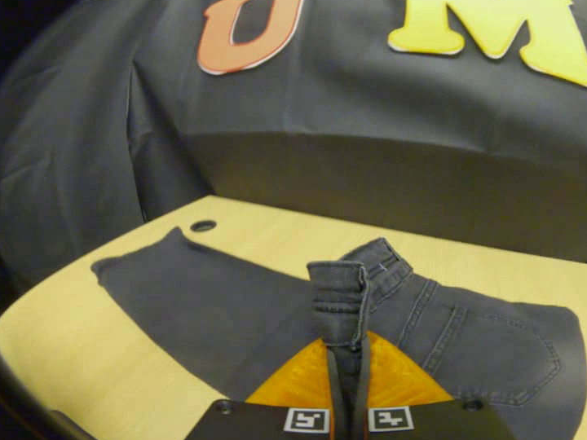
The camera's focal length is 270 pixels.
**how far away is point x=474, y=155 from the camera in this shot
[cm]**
Around 30.0 centimetres.

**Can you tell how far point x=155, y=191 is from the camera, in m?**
Around 0.650 metres.

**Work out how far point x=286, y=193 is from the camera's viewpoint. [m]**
Around 0.511 metres.

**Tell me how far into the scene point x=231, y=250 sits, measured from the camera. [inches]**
Around 15.2 inches.

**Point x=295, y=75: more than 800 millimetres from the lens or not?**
No.

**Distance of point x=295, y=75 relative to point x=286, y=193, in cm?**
Around 25.5 centimetres.

